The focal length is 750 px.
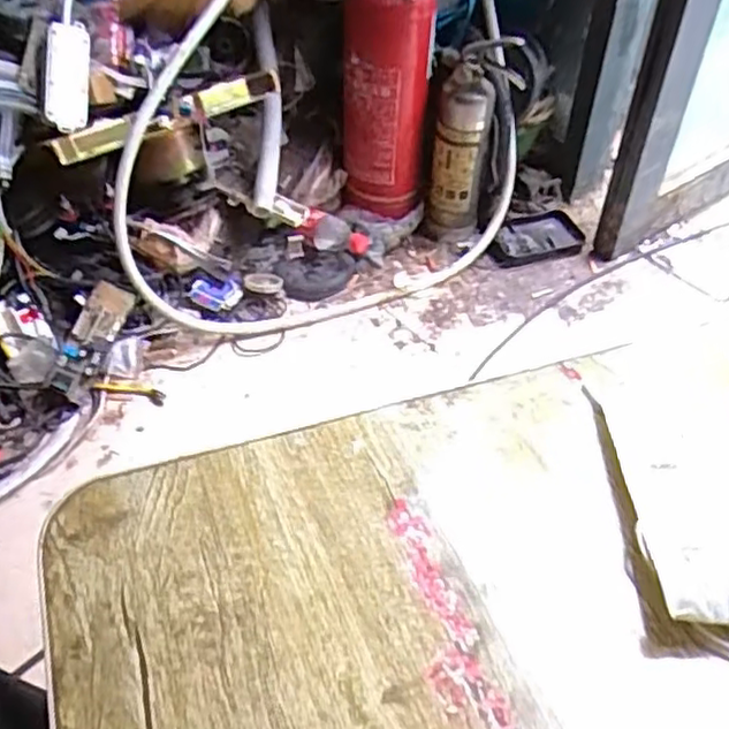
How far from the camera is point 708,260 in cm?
140.0

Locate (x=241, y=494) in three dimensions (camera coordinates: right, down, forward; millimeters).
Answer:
(-70, 74, 434)

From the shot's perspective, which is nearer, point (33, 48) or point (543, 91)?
point (33, 48)

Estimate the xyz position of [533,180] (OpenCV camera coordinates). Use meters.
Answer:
(0.333, -0.363, 1.471)

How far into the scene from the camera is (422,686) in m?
0.36

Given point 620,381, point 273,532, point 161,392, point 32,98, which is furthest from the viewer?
point 161,392

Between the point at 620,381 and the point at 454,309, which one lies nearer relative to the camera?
the point at 620,381

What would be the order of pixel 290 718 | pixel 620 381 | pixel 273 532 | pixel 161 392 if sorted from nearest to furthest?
pixel 290 718, pixel 273 532, pixel 620 381, pixel 161 392

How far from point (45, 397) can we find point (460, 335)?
64.2 cm

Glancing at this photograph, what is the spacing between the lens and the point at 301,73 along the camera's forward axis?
1.26 meters

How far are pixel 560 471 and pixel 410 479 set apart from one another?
0.09 meters

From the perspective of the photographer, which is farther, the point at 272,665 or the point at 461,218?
the point at 461,218

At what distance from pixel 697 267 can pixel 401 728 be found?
4.104ft

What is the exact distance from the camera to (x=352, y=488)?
0.44 metres

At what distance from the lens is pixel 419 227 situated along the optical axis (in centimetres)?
138.8

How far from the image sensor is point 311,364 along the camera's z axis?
46.81 inches

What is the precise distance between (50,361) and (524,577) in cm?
88.0

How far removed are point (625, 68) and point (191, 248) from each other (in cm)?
84.6

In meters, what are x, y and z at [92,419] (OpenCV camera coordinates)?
(-0.383, 0.078, 1.070)

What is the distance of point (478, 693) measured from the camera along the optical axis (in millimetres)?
355

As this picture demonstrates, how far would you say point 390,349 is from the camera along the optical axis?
1.20m

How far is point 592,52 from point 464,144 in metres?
0.30

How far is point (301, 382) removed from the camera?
46.25 inches
